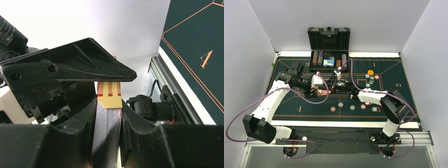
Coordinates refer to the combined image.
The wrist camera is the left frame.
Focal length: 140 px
<question>Camera distance of the projecting card at (109,97)? Round it.</question>
<answer>12cm</answer>
